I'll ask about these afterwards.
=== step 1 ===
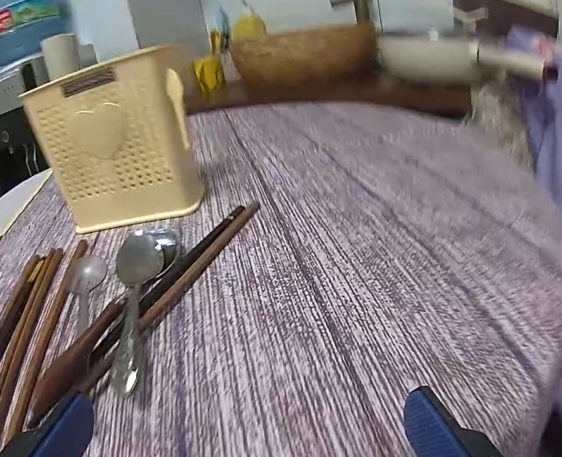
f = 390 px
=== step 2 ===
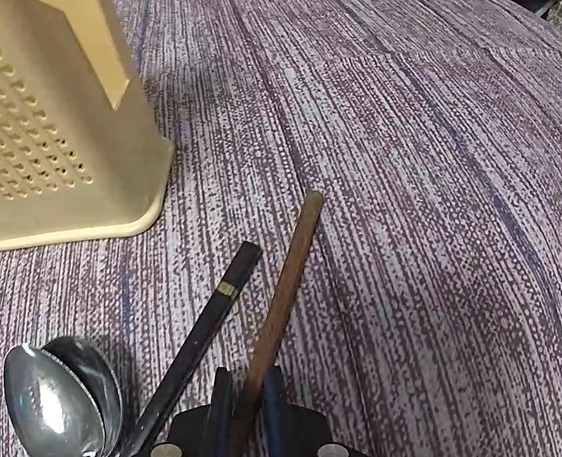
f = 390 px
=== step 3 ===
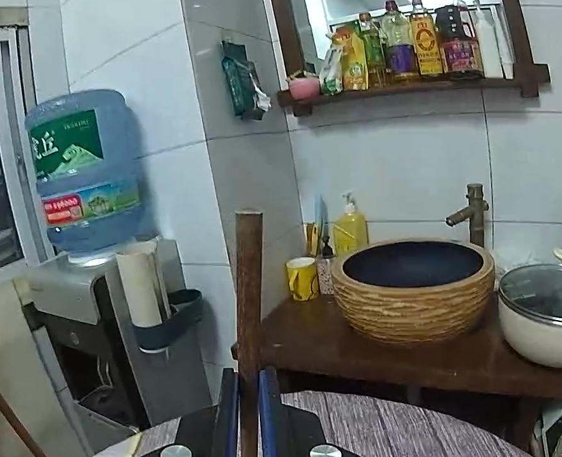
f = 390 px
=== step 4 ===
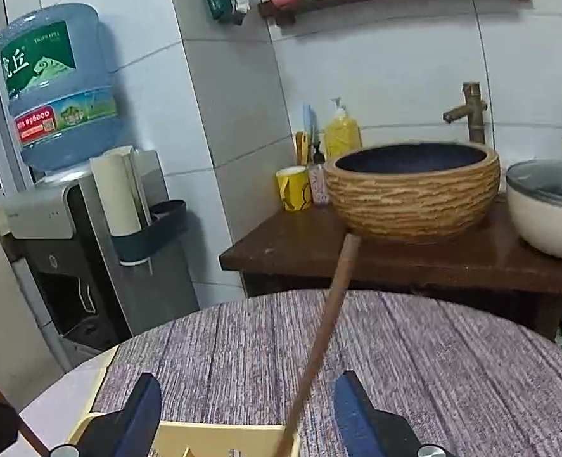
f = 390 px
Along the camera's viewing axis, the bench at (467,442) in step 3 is 47.1 cm out.
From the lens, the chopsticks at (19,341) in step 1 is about 21.3 cm away.
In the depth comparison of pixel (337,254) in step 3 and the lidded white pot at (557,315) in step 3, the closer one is the lidded white pot at (557,315) in step 3.
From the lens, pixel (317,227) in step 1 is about 29.8 cm away.
